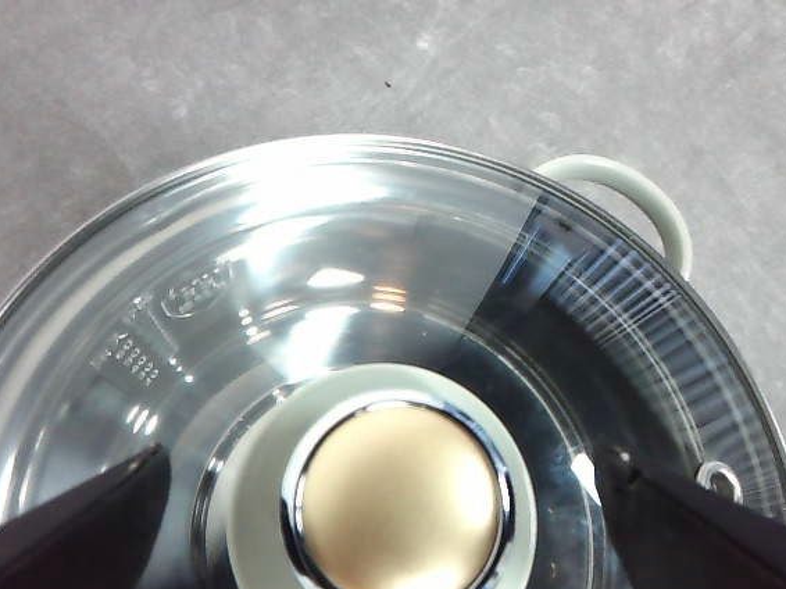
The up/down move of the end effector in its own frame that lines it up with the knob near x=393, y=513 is 0.004 m down.
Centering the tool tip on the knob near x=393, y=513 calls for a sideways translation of 0.002 m right.
